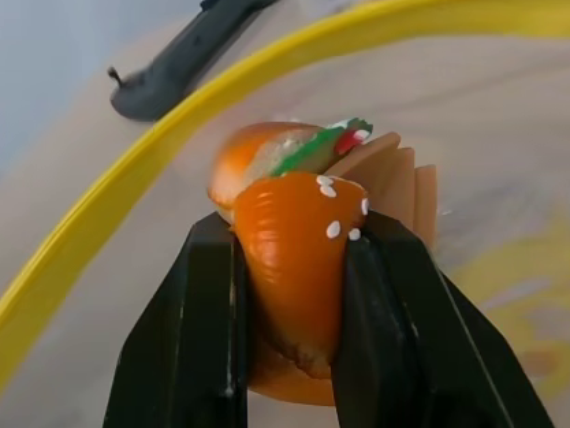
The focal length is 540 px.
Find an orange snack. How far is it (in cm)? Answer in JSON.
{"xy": [297, 219], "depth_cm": 7.4}
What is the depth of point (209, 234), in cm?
7.9
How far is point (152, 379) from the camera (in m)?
0.061
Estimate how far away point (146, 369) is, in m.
0.062
